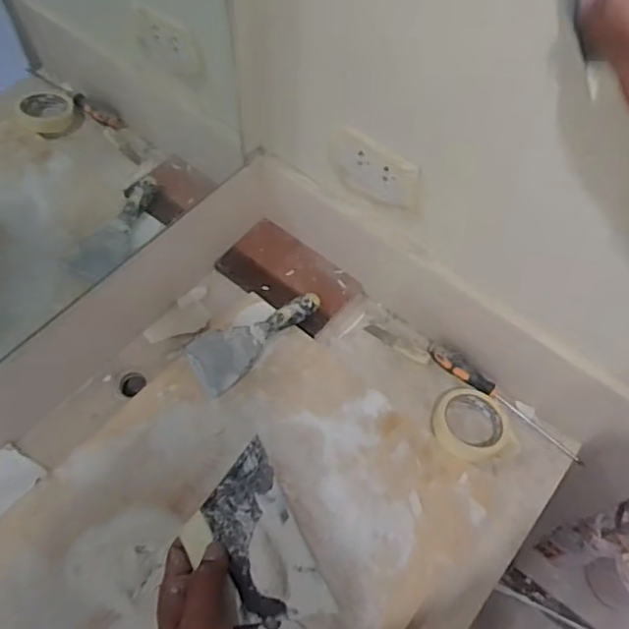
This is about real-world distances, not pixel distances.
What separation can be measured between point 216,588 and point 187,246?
511 mm

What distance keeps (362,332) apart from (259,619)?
0.50 m

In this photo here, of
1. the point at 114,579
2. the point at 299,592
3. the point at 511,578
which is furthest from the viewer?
the point at 511,578

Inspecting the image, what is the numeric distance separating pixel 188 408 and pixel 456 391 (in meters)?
0.37

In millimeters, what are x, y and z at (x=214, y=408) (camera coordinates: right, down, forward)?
(-133, 125, 796)

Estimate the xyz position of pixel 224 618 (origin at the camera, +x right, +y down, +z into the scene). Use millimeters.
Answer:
(-65, 220, 432)

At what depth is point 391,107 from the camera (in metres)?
0.67

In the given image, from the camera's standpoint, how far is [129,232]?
0.92 meters

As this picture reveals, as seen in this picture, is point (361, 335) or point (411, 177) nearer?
point (411, 177)

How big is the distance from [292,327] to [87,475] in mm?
329

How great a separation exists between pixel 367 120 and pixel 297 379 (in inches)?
13.91

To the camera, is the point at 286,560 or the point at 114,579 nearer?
the point at 286,560

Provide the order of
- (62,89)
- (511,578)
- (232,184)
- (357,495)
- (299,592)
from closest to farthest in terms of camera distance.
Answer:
(299,592) → (357,495) → (232,184) → (62,89) → (511,578)

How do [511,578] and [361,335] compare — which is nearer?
[361,335]

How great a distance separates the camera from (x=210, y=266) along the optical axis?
35.52 inches

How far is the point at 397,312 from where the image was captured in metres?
0.90

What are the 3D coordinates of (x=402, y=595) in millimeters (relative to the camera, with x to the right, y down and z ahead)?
(103, 327, 697)

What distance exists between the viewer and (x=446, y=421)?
814 mm

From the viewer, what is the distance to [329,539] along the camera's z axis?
2.364ft

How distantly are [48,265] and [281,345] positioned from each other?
398 millimetres

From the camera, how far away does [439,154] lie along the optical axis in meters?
0.67

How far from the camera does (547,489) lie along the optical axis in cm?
78.9

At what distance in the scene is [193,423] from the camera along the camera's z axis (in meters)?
0.78
